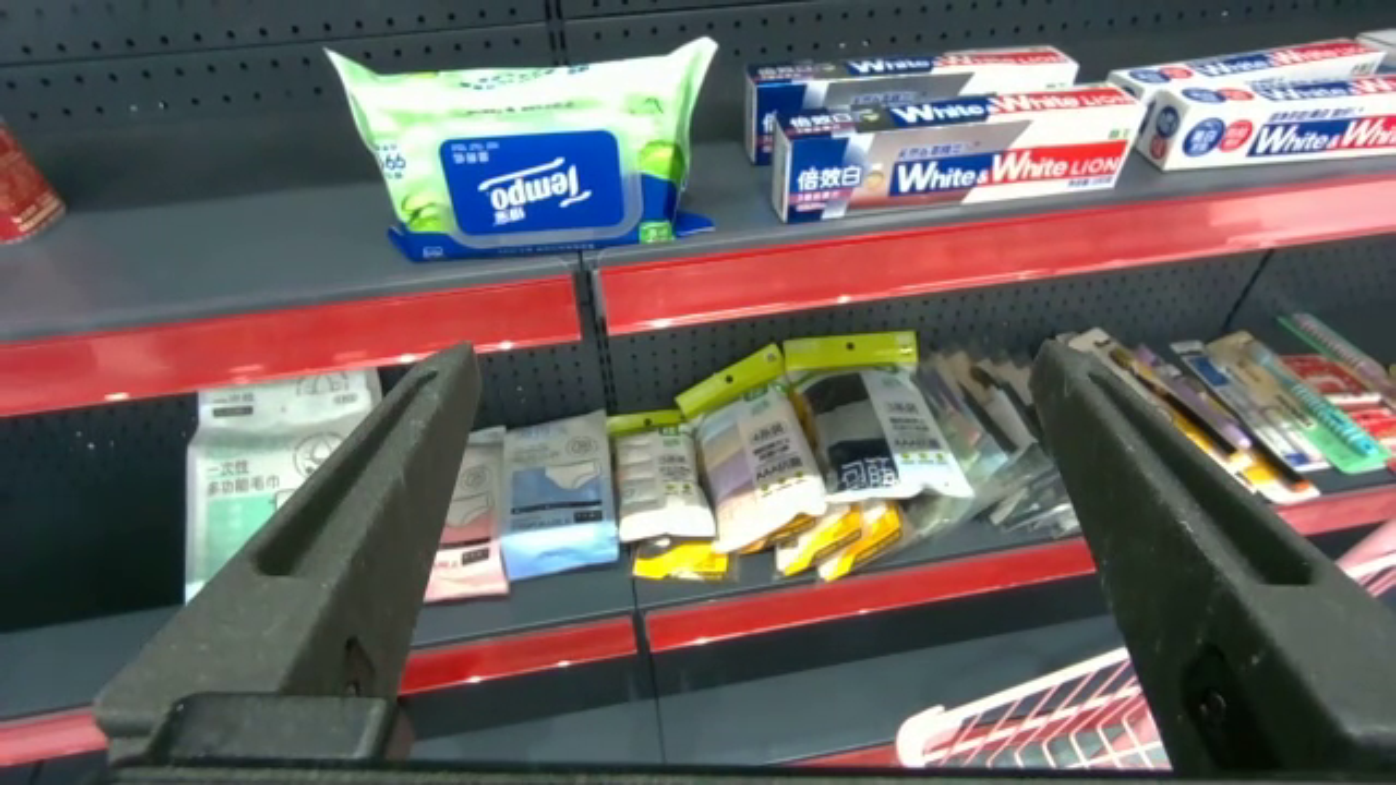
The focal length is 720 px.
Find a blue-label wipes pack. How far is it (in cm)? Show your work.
Location: (1296, 121)
Edge pixels: (1266, 85), (1271, 161)
Size in the image = sqrt((1271 - 1266)^2 + (161 - 85)^2) = 76 px
Real size: about 5.2 cm
Depth = focal length * real size / size in the image = 720 * 5.2 / 76 = 49.3 cm
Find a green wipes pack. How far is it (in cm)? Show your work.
Location: (531, 155)
Edge pixels: (376, 157), (687, 144)
Size in the image = sqrt((687 - 376)^2 + (157 - 144)^2) = 311 px
Real size: about 17.1 cm
Depth = focal length * real size / size in the image = 720 * 17.1 / 311 = 39.6 cm
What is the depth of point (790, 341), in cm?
83.8
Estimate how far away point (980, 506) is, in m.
0.743
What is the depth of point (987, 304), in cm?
89.4
